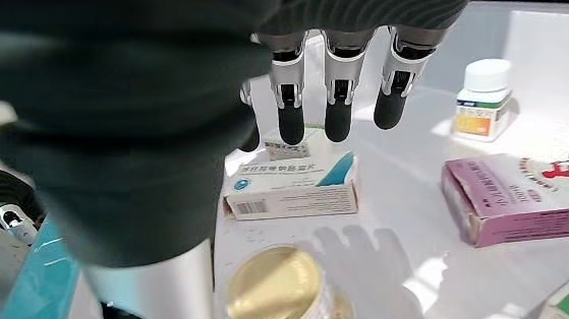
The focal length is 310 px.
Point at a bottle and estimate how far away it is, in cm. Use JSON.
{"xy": [482, 101], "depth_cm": 30.6}
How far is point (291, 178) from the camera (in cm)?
28.5
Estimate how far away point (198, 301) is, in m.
0.073
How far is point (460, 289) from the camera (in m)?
0.204
